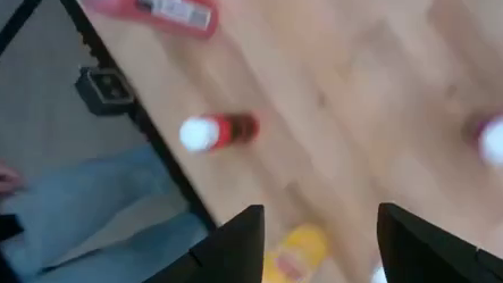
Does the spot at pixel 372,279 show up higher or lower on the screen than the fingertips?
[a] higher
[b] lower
[b] lower
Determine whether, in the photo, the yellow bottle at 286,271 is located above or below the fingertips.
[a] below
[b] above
[a] below
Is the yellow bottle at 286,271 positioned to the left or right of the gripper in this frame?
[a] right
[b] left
[b] left
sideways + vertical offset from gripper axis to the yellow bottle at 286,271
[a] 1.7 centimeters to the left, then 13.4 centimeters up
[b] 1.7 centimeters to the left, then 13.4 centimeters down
[b] 1.7 centimeters to the left, then 13.4 centimeters down
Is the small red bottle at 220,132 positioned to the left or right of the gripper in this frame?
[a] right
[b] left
[b] left
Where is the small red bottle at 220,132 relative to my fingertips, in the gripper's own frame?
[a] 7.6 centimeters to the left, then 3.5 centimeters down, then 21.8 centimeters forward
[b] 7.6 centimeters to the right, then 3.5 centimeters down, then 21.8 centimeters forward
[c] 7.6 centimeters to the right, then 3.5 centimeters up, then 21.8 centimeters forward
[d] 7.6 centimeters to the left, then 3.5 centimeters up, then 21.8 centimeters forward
[a] 7.6 centimeters to the left, then 3.5 centimeters down, then 21.8 centimeters forward
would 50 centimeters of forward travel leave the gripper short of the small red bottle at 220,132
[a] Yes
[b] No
[b] No
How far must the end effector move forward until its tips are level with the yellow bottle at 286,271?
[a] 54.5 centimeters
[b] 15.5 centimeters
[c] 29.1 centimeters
[b] 15.5 centimeters
